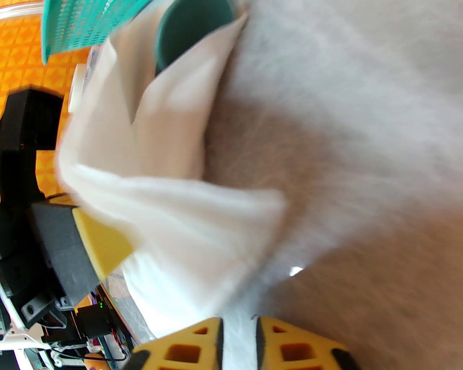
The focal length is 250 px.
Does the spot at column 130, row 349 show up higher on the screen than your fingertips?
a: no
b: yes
a
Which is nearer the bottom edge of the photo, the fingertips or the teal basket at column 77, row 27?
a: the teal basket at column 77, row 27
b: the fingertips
b
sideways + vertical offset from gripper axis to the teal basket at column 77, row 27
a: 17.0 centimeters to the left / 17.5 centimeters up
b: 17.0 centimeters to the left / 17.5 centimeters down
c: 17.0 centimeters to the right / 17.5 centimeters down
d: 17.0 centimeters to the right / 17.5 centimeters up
a
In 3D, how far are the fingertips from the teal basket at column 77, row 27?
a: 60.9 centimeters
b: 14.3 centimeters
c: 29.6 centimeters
c
